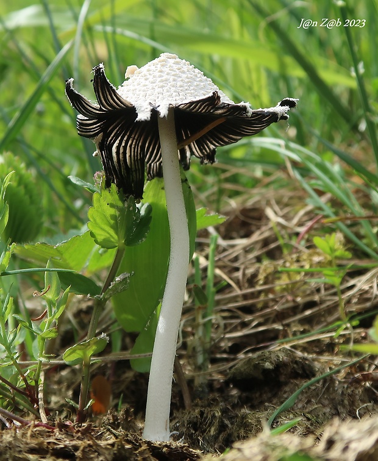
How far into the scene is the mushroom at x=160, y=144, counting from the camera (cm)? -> I'd estimate 20.2 cm.
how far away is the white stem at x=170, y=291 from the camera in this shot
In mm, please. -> 192 mm.
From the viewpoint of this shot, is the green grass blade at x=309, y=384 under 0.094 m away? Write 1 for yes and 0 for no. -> 0
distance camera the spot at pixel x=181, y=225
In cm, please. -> Maybe 19.5 cm.
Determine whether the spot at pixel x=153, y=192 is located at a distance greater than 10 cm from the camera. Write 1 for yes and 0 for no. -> 1
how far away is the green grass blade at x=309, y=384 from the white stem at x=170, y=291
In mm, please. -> 43 mm or so.
